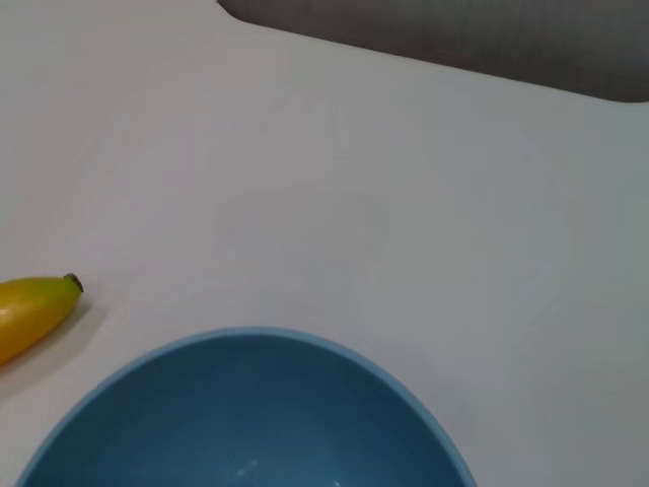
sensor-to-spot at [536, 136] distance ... 418 mm
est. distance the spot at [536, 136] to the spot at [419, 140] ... 79 mm
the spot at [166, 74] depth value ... 490 mm
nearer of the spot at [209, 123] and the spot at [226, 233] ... The spot at [226, 233]
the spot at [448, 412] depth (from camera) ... 293 mm
